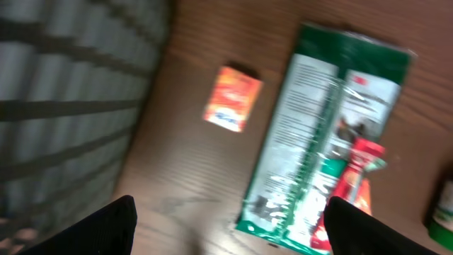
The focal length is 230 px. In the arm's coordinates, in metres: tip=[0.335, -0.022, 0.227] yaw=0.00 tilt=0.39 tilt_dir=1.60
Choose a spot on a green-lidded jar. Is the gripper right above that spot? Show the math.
Green-lidded jar: at (441, 227)
Spot straight below the gripper: (228, 139)
Offset right in the picture: about 0.286 m
Offset up in the picture: about -0.110 m
Picture right, in the arm's axes = (cos(yaw), sin(yaw)) = (cos(0.00), sin(0.00)) = (1.000, 0.000)
Picture up, in the arm's axes = (-sin(yaw), cos(yaw)) = (0.000, 1.000)
Move = offset right * picture right + offset up * picture up = 0.286 * (1.000, 0.000) + (-0.110) * (0.000, 1.000) = (0.286, -0.110) m
Goal = tip + move = (0.335, -0.022) + (0.286, -0.110) = (0.621, -0.132) m
Length of the move = sqrt(0.286^2 + (-0.110)^2) = 0.306 m
Lined up (within 0.02 m)? 0.306 >= 0.02, so no
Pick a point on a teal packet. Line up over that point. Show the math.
Teal packet: at (347, 71)
Spot straight below the gripper: (228, 139)
Offset right in the picture: about 0.147 m
Offset up in the picture: about 0.092 m
Picture right, in the arm's axes = (cos(yaw), sin(yaw)) = (cos(0.00), sin(0.00)) = (1.000, 0.000)
Picture up, in the arm's axes = (-sin(yaw), cos(yaw)) = (0.000, 1.000)
Move = offset right * picture right + offset up * picture up = 0.147 * (1.000, 0.000) + 0.092 * (0.000, 1.000) = (0.147, 0.092) m
Goal = tip + move = (0.335, -0.022) + (0.147, 0.092) = (0.482, 0.070) m
Length of the move = sqrt(0.147^2 + 0.092^2) = 0.173 m
Already lined up (within 0.02 m)? 0.173 >= 0.02, so no
